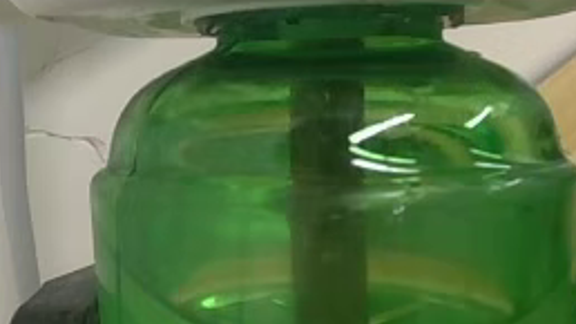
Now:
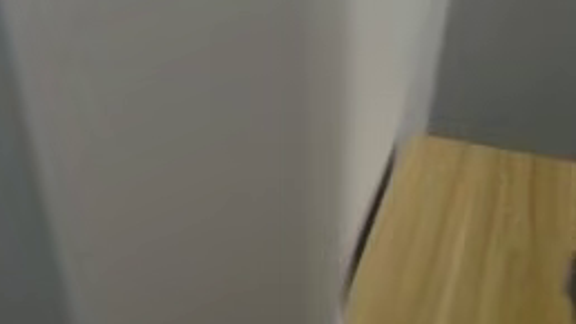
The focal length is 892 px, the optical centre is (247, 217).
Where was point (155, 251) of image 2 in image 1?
out of view
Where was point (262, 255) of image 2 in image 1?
out of view
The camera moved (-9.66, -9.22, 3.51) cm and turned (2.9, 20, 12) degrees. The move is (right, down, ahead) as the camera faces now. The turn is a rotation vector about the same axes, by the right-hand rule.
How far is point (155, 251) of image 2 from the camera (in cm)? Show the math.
Match in image 1: out of view, so can't triangulate
Depth ≈ 5.9 cm
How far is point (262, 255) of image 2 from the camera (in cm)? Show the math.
Match in image 1: out of view, so can't triangulate
Depth ≈ 6.2 cm
